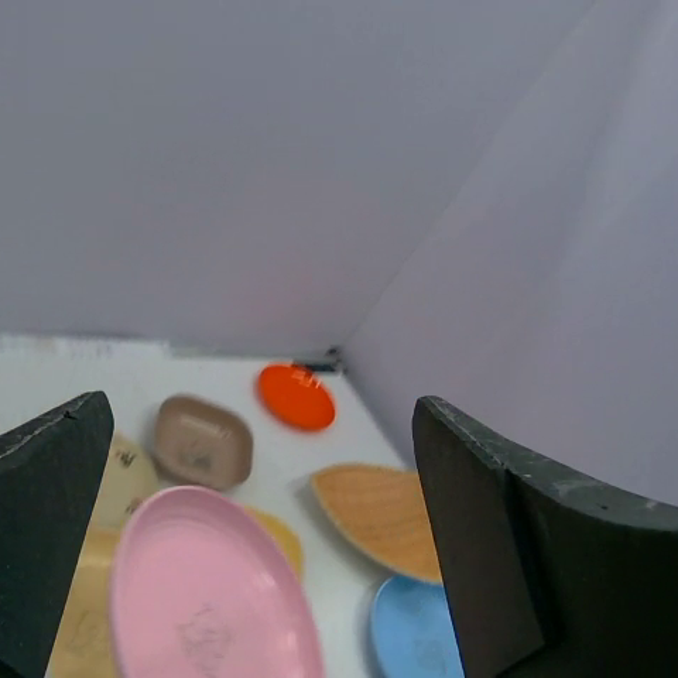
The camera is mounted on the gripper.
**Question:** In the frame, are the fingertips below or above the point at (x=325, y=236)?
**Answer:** In the frame, the fingertips are below the point at (x=325, y=236).

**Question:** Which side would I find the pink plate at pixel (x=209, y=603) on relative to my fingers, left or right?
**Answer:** The pink plate? left.

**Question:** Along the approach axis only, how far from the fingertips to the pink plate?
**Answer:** About 2.4 cm along the axis.

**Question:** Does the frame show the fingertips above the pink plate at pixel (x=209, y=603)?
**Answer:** Yes.

